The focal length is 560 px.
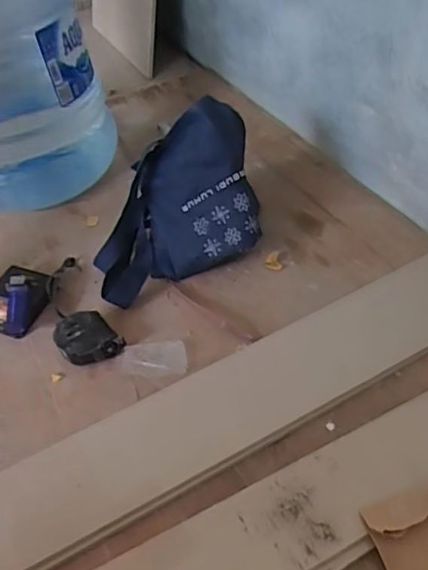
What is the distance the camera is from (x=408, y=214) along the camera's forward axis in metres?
0.743

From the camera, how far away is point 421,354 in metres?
0.573

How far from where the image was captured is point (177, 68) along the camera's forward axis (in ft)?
3.884

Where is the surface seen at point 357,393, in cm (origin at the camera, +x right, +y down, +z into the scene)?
(14.5, 11.1, 54.9)

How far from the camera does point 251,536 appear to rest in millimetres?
452

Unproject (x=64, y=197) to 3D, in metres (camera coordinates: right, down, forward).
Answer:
(-0.215, -0.124, 0.849)

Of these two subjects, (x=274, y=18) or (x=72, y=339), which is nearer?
(x=72, y=339)

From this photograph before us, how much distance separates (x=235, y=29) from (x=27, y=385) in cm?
73.3

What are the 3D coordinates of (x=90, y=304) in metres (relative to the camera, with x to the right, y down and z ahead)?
(-0.145, 0.025, 0.678)

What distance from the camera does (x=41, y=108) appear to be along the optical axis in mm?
772

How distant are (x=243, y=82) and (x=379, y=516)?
33.52 inches

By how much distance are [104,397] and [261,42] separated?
63.4 cm

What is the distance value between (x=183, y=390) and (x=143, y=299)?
0.159 m

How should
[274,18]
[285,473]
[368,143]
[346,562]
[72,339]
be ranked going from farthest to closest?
1. [274,18]
2. [368,143]
3. [72,339]
4. [285,473]
5. [346,562]

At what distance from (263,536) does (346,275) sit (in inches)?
13.72

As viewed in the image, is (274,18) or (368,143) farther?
(274,18)

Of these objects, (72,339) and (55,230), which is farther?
(55,230)

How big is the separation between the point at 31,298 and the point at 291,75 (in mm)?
534

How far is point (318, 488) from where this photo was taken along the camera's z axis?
47.0 cm

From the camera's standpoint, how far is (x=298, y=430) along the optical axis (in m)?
0.529

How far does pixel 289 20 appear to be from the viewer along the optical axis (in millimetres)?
853

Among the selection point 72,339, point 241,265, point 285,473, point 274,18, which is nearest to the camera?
point 285,473

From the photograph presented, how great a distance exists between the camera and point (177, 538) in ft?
1.507
